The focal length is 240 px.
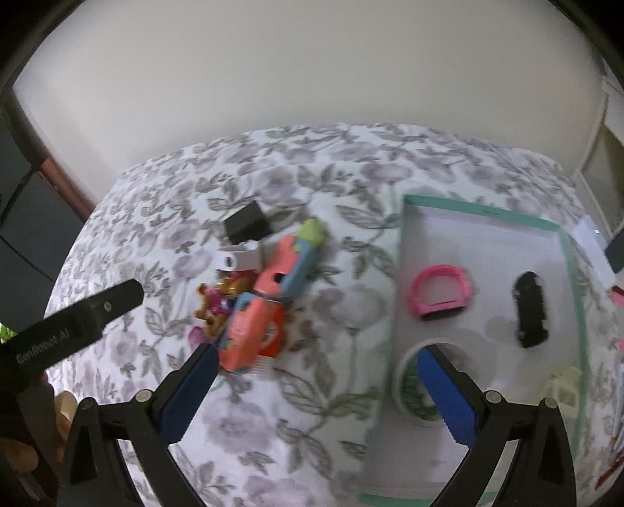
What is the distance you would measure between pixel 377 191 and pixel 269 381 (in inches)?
9.99

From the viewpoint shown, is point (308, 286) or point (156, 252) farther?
point (156, 252)

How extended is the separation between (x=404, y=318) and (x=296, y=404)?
0.405ft

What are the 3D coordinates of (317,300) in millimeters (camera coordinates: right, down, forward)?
(1, 25, 235)

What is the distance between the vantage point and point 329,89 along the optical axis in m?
0.35

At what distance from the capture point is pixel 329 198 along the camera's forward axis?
0.976ft

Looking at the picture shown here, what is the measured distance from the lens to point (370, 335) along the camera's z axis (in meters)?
0.21

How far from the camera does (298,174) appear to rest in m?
0.33

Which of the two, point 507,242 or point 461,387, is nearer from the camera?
point 461,387

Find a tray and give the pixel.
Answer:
[570,273]

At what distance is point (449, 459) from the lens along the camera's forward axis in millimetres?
135

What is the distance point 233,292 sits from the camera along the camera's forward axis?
228 mm

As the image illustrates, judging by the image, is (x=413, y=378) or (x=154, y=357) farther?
(x=154, y=357)

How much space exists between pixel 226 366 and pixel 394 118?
1.557ft

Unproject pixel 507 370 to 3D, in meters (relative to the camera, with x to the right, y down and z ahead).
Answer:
(0.178, 0.089, 0.157)

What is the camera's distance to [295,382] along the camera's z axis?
0.657 feet

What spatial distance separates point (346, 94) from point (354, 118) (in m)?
0.05

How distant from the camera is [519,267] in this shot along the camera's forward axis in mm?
199
